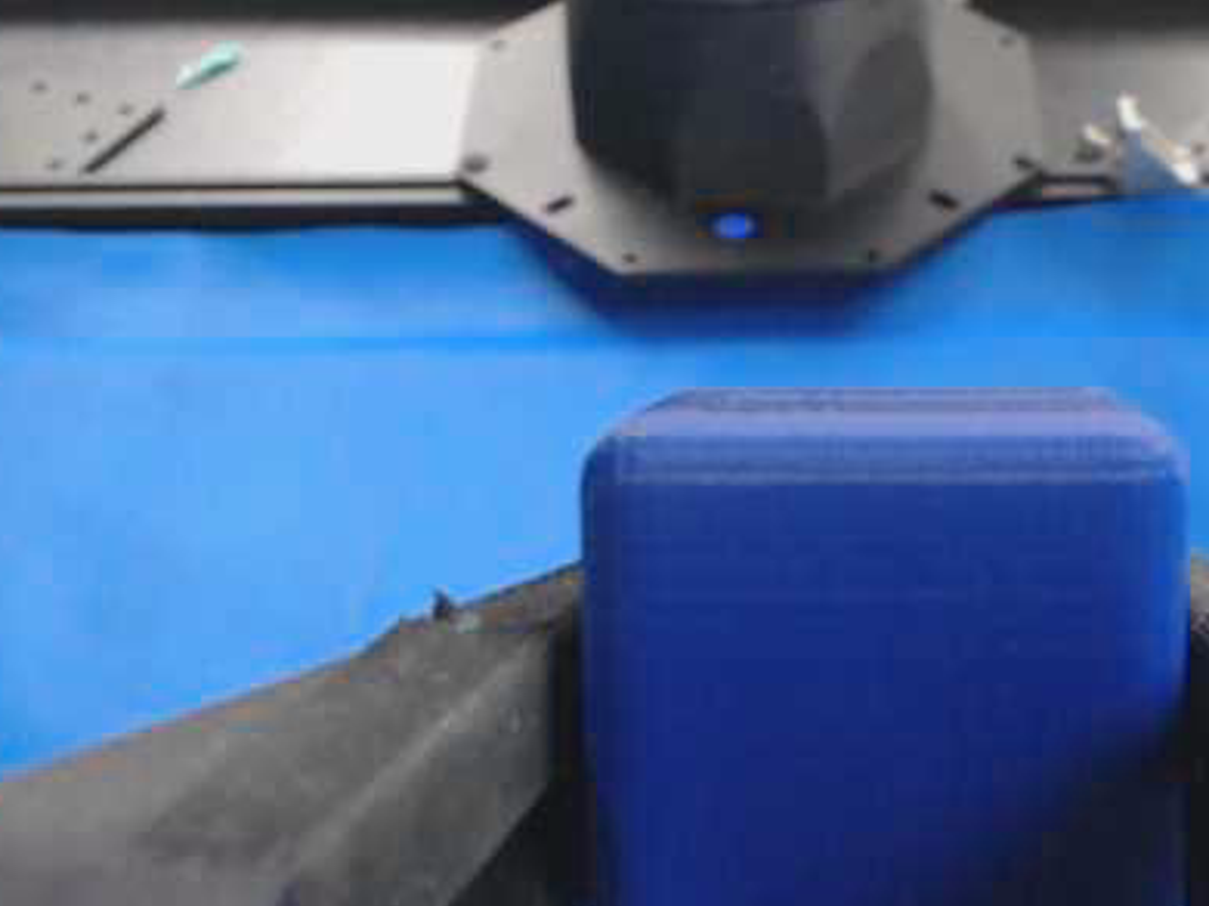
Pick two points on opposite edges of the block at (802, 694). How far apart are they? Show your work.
Actual size ≈ 4.6 cm
Opposite edges: (582, 694), (1182, 694)
Apparent size = 1182 - 582 = 600 px
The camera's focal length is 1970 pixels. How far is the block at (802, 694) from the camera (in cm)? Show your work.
Distance from the camera = focal length * actual size / apparent size = 1970 * 4.6 / 600 = 15.1 cm
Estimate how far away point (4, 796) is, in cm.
10.4
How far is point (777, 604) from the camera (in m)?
0.15
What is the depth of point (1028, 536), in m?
0.15
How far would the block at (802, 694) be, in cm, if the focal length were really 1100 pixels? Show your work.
Distance from the camera = focal length * actual size / apparent size = 1100 * 4.6 / 600 = 8.4 cm
